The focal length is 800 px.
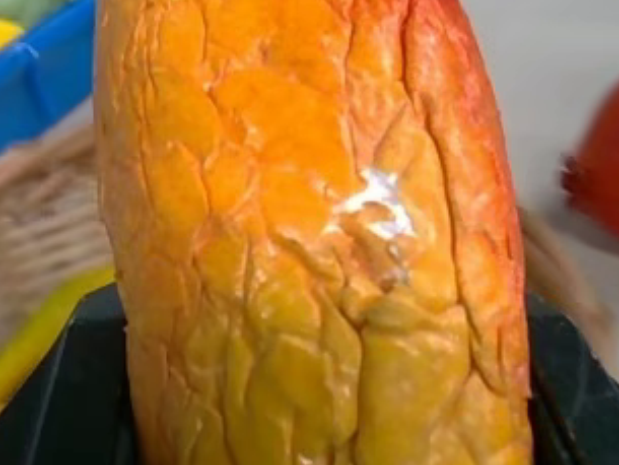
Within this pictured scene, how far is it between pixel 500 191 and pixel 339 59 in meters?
0.018

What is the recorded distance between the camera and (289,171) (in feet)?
0.210

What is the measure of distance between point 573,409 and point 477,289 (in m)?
0.014

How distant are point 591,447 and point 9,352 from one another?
8.94 inches

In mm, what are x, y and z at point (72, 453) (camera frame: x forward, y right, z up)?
(60, -18, -17)

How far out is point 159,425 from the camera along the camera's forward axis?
0.203ft

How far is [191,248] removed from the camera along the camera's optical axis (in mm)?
62

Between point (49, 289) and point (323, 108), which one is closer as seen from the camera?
point (323, 108)

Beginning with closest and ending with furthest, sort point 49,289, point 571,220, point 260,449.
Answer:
point 260,449 < point 49,289 < point 571,220

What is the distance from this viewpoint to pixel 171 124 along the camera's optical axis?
2.58 inches

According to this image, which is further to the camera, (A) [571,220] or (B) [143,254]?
(A) [571,220]

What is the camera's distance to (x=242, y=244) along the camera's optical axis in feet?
0.202

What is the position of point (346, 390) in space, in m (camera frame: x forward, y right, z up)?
(0.059, 0.003, -0.012)

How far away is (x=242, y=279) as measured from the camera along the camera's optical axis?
0.061 m

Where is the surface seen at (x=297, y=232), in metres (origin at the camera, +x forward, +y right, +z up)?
(0.062, -0.001, 0.000)

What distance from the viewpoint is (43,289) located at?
0.270 meters

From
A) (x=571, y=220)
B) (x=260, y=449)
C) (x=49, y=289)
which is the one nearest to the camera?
(x=260, y=449)

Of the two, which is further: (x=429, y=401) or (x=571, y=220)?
(x=571, y=220)

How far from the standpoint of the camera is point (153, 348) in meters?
0.063

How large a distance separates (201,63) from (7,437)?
0.035 m

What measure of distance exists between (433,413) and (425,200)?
17 mm

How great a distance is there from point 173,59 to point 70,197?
0.204 m

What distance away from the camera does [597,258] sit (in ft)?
1.071
